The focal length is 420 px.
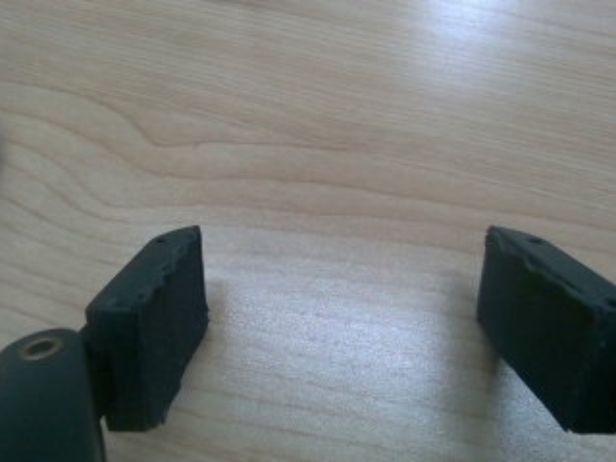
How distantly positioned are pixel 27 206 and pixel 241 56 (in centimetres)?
8.8

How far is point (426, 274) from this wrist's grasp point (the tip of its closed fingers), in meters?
0.026

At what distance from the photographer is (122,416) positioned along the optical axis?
6.7cm

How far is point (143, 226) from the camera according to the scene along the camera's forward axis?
0.123 metres

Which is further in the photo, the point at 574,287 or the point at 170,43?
the point at 170,43

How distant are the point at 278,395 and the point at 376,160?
0.076 m

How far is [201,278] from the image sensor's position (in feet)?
0.295

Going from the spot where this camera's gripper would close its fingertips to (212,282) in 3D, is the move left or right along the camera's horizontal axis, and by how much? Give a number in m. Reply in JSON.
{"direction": "left", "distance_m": 0.035}

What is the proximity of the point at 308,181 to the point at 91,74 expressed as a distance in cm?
9.2

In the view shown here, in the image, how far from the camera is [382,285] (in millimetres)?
116

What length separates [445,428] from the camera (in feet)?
0.327

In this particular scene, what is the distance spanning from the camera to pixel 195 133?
139 millimetres

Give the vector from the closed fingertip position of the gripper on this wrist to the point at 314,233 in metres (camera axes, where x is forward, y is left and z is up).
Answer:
(0.010, 0.007, 0.006)

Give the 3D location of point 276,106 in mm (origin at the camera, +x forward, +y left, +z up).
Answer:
(144, 11, 43)

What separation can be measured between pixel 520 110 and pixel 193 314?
127 millimetres

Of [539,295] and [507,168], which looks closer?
[539,295]

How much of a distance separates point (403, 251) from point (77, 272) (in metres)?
0.092

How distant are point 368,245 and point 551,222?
0.184 ft

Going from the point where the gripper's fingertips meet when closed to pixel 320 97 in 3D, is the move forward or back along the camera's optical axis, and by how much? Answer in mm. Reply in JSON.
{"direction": "forward", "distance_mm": 34}

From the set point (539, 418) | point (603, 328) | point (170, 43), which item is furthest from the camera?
point (170, 43)

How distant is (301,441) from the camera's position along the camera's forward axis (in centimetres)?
9.9

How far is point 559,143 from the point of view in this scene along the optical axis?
0.137 meters

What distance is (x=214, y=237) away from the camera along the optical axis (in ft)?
0.402

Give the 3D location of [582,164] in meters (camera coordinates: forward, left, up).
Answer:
(0.134, -0.088, 0.021)

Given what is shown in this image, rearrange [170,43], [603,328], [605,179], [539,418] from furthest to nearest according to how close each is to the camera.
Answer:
[170,43]
[605,179]
[539,418]
[603,328]

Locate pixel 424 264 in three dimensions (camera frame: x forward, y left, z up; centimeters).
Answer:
(11.9, -3.3, -1.0)

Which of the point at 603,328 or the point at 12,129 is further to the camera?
the point at 12,129
